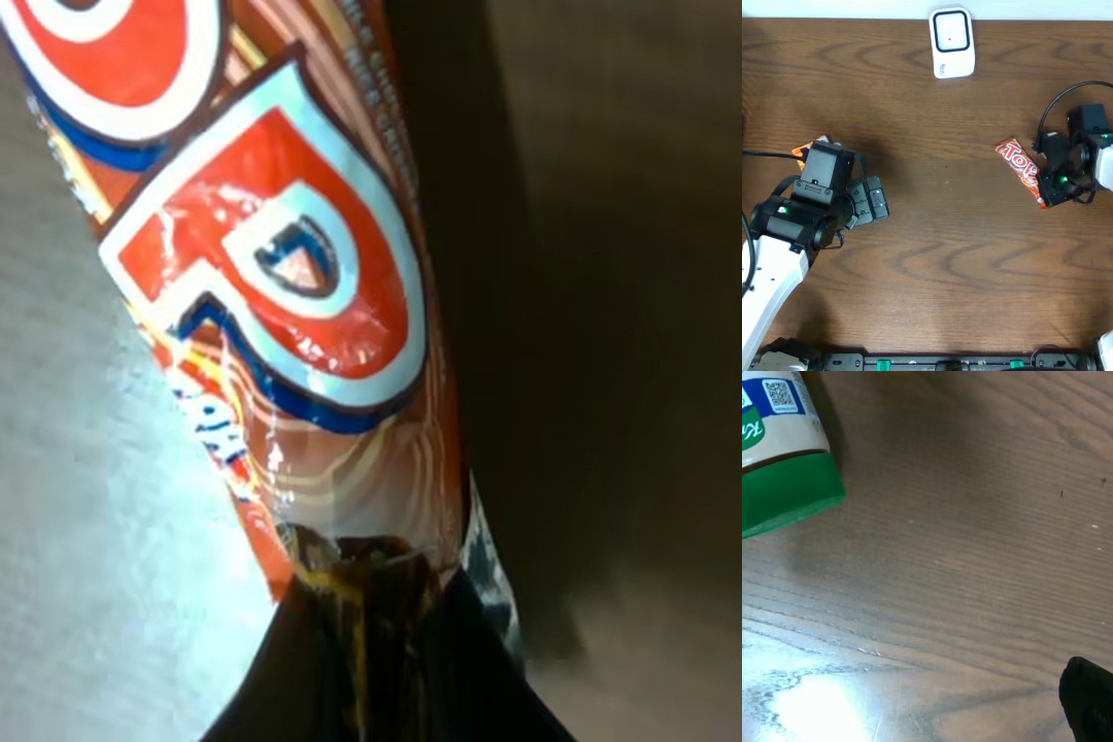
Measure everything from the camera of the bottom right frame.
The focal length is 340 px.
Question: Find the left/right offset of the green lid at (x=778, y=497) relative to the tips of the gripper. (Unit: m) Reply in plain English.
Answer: Relative to the jaws, the side-to-side position of the green lid at (x=778, y=497) is 0.05 meters to the left.

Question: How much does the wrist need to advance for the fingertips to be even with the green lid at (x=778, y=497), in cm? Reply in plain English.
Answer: Along where the gripper points, the separation between its tips and the green lid at (x=778, y=497) is 7 centimeters.

